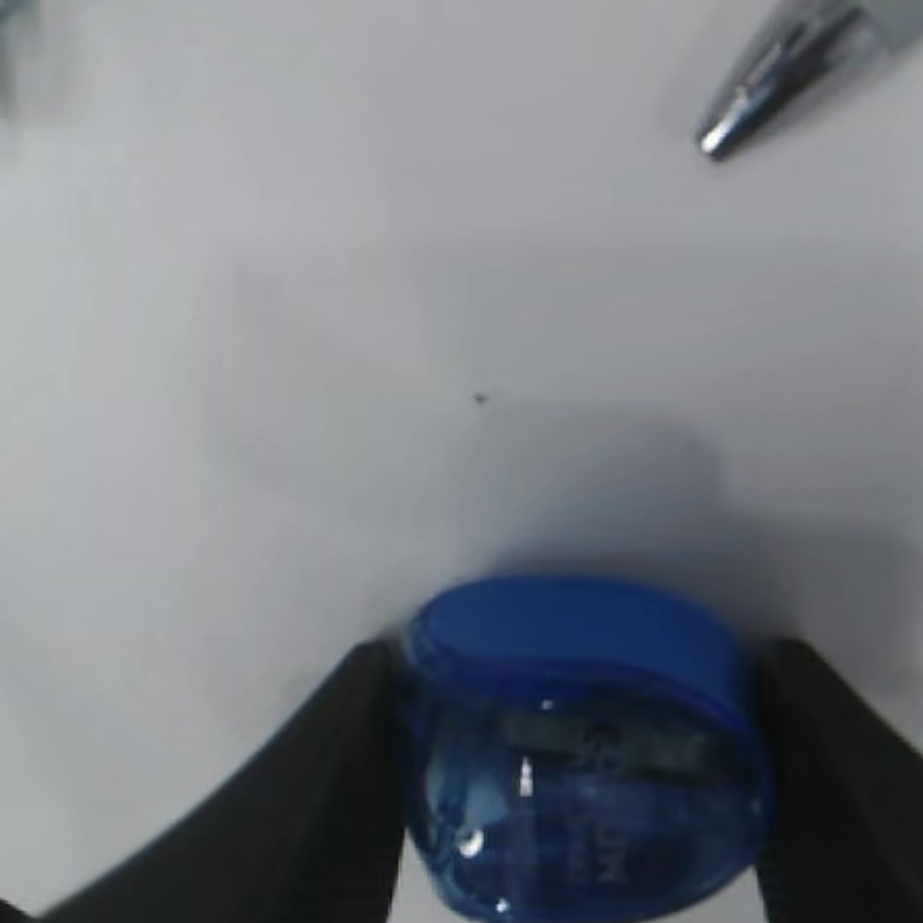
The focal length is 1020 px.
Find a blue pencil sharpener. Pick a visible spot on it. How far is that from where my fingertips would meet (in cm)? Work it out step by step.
Where the fingertips would meet: pixel (574, 672), depth ≈ 12.1 cm
Blue pencil sharpener: pixel (585, 753), depth ≈ 10.1 cm
Ahead = object depth − fingertip depth = 10.1 − 12.1 = -2.0 cm
Right of the fingertips ≈ 0.1 cm
Down from the fingertips ≈ 0.4 cm
Total distance = √(ahead² + right² + down²) = √((-2.0)² + 0.1² + 0.4²) = 2.0 cm
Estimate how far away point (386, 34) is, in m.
0.091
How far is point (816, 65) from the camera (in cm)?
8.4
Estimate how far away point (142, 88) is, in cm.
9.4
